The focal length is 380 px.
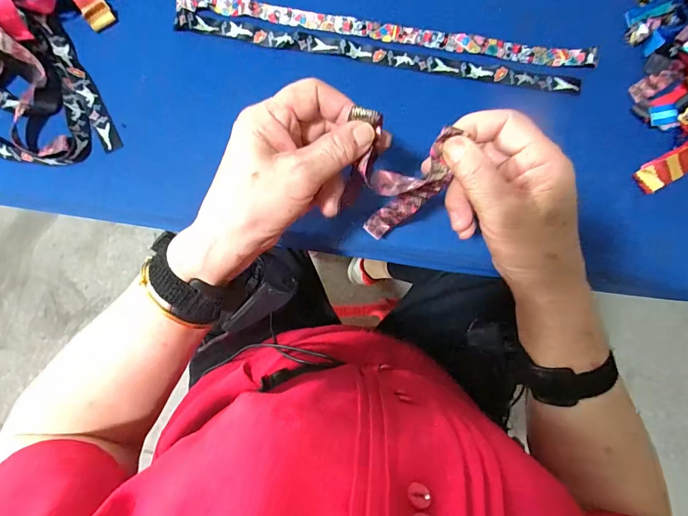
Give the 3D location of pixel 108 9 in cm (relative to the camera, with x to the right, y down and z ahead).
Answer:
(-24.7, -26.1, 40.3)

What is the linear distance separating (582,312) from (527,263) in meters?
0.059

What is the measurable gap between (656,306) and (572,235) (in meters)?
1.101

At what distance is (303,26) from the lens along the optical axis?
1.364 ft

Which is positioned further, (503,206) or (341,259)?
(341,259)

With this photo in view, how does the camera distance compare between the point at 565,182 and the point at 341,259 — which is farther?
the point at 341,259

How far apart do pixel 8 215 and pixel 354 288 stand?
1.042 metres

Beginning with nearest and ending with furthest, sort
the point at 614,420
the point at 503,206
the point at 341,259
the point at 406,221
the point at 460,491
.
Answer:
the point at 460,491 → the point at 503,206 → the point at 614,420 → the point at 406,221 → the point at 341,259

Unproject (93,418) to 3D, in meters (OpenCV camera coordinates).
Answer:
(-0.178, 0.114, 0.274)

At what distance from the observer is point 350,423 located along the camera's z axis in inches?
8.53

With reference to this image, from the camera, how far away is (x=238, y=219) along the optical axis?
0.236 meters

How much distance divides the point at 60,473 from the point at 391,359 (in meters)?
0.285

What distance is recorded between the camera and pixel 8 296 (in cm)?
113.2

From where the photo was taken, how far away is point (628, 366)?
110.2 centimetres

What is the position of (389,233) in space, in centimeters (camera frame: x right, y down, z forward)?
(4.6, -2.5, 39.3)

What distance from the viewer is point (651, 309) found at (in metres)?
1.077

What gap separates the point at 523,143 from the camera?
255 millimetres

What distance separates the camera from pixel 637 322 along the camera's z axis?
3.554ft

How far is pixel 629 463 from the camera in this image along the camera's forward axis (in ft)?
0.960

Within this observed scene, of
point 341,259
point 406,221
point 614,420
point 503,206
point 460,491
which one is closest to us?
point 460,491

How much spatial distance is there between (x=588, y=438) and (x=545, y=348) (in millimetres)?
86

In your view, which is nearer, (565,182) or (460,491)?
(460,491)

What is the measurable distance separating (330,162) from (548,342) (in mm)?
209
